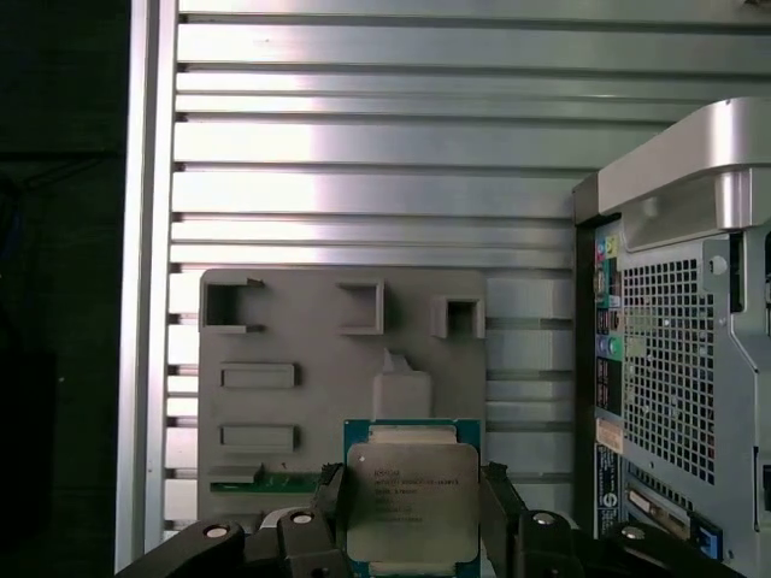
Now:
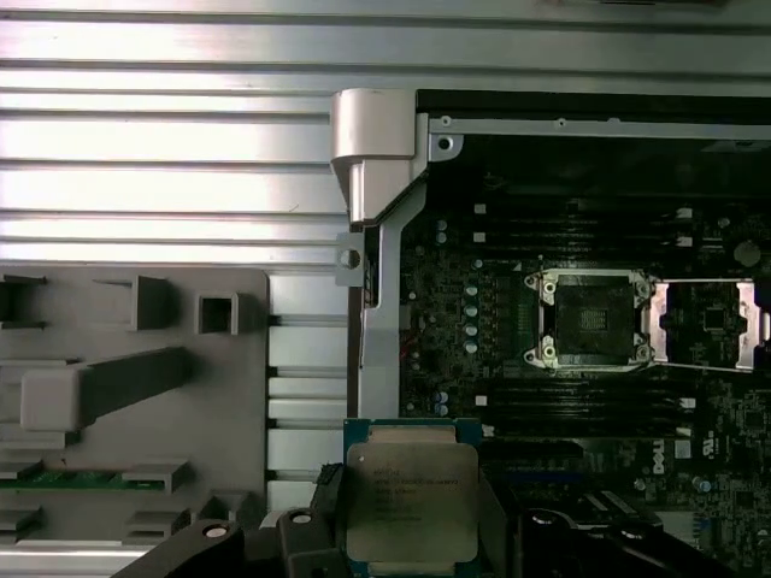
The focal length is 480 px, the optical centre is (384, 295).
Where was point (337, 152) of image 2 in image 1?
[714, 161]
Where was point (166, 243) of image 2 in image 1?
[382, 246]
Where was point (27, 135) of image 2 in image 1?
[240, 137]
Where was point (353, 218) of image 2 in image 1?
[724, 224]
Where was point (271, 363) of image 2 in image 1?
[489, 366]
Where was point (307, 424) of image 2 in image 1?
[525, 427]
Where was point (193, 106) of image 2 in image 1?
[407, 109]
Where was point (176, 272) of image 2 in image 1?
[397, 275]
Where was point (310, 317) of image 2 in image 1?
[527, 320]
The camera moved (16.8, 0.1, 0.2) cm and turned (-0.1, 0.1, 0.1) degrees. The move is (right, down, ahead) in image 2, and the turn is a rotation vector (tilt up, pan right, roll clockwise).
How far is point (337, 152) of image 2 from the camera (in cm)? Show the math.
In image 1: (714, 161)
Lens distortion: small
With the camera's turn undone = (714, 161) rotated by (0.1, -0.1, -0.1) degrees = (713, 160)
Disparity in x = 713 − 337 = 376 px
Pixels from centre = 713 − 384 = 329 px
Depth = (focal length × move right − pixels from centre × move ahead) / disparity = (480 × 16.8 − 329 × 0.2) / 376 = (8064 − 65.8) / 376 = 7998.2 / 376 = 21.3 cm
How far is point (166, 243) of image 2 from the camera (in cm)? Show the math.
In image 1: (382, 246)
Lens distortion: small
With the camera's turn undone = (382, 246) rotated by (0.1, -0.1, -0.1) degrees = (381, 245)
Disparity in x = 381 − 166 = 215 px
Pixels from centre = 381 − 384 = -3 px
Depth = (focal length × move right − pixels from centre × move ahead) / disparity = (480 × 16.8 − (-3) × 0.2) / 215 = (8064 − (-0.6)) / 215 = 8064.6 / 215 = 37.5 cm
